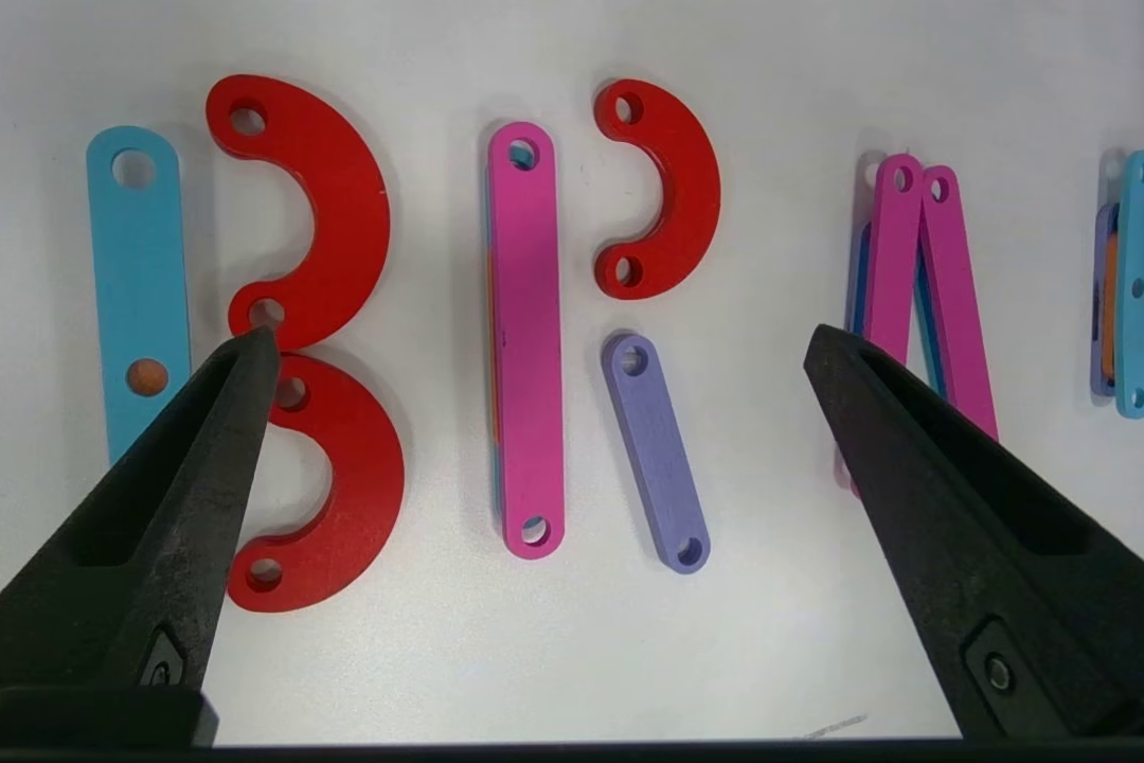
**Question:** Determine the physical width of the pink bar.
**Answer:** The pink bar: about 2.1 cm.

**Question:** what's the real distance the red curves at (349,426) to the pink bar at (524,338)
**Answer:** About 5.8 cm, straight-line.

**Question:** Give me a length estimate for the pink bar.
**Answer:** 13.1 cm or so.

